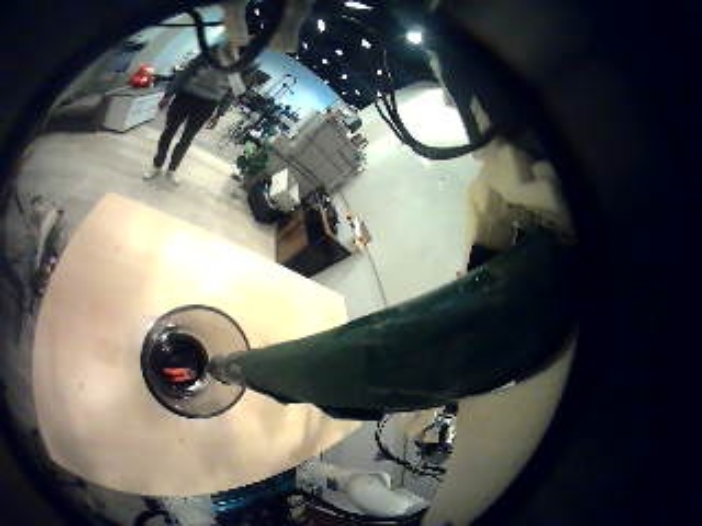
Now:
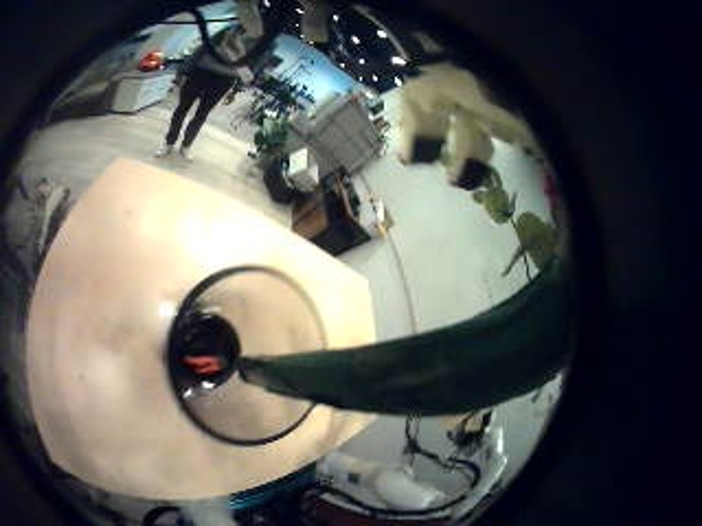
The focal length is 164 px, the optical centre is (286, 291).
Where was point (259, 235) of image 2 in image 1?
[232, 262]
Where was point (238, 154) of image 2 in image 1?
[222, 176]
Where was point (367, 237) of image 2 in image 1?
[347, 253]
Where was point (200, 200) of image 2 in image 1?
[178, 233]
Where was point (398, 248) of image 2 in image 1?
[376, 263]
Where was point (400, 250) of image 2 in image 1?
[378, 265]
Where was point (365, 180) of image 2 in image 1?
[344, 198]
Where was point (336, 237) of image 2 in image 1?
[317, 254]
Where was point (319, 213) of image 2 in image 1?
[300, 231]
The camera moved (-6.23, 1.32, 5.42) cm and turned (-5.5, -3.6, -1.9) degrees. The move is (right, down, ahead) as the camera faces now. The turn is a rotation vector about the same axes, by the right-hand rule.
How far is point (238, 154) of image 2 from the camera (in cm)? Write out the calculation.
Match in image 1: (222, 176)
Lens distortion: too large to triangulate
Depth by eye ≈ 162.5 cm
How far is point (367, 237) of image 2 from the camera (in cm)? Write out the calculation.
Match in image 1: (347, 253)
Lens distortion: too large to triangulate
Depth by eye ≈ 145.8 cm
